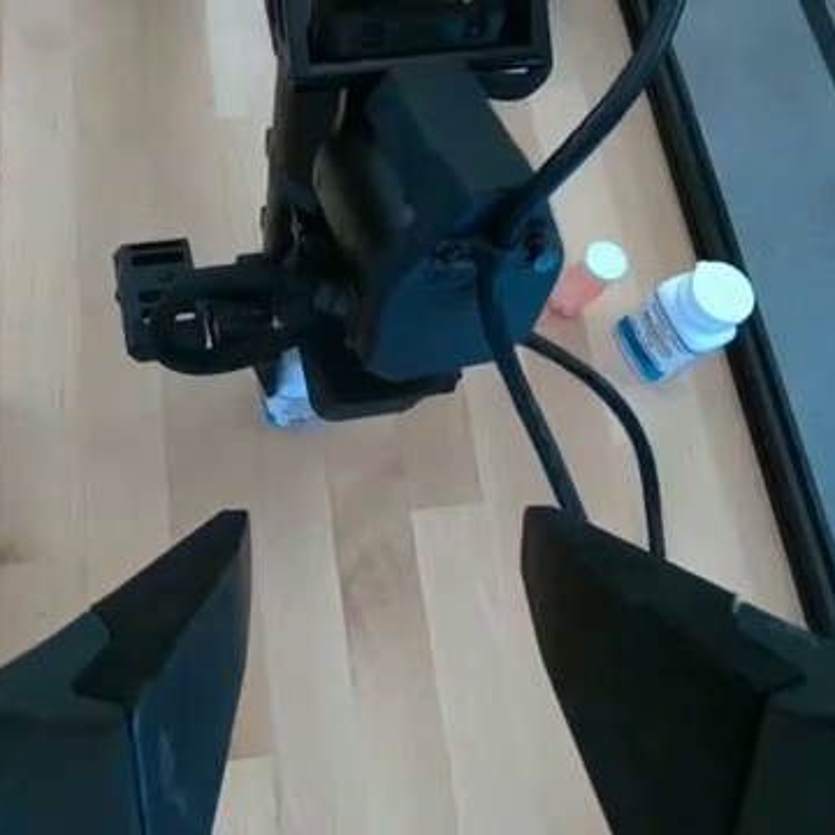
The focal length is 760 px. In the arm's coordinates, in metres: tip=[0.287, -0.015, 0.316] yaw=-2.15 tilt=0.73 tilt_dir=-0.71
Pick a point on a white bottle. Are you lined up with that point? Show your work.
White bottle: at (678, 328)
Going straight down, the gripper lands at: (276, 661)
Error right in the picture ≈ 0.232 m
Error up in the picture ≈ 0.189 m
Picture right, in the arm's axes = (cos(yaw), sin(yaw)) = (cos(-2.15), sin(-2.15)) = (-0.547, -0.837)
Picture up, in the arm's axes = (-sin(yaw), cos(yaw)) = (0.837, -0.547)
Move = error right * picture right + error up * picture up = 0.232 * (-0.547, -0.837) + 0.189 * (0.837, -0.547) = (0.031, -0.298) m
New position = tip + move = (0.287, -0.015) + (0.031, -0.298) = (0.318, -0.313) m
Distance to move = sqrt(0.031^2 + (-0.298)^2) = 0.300 m
Lined up (within 0.02 m)? 0.300 >= 0.02, so no
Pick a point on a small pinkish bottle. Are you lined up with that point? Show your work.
Small pinkish bottle: at (599, 267)
Going straight down, the gripper lands at: (276, 661)
Error right in the picture ≈ 0.185 m
Error up in the picture ≈ 0.224 m
Picture right, in the arm's axes = (cos(yaw), sin(yaw)) = (cos(-2.15), sin(-2.15)) = (-0.547, -0.837)
Picture up, in the arm's axes = (-sin(yaw), cos(yaw)) = (0.837, -0.547)
Move = error right * picture right + error up * picture up = 0.185 * (-0.547, -0.837) + 0.224 * (0.837, -0.547) = (0.086, -0.277) m
New position = tip + move = (0.287, -0.015) + (0.086, -0.277) = (0.373, -0.292) m
Distance to move = sqrt(0.086^2 + (-0.277)^2) = 0.290 m
Lined up (within 0.02 m)? 0.290 >= 0.02, so no
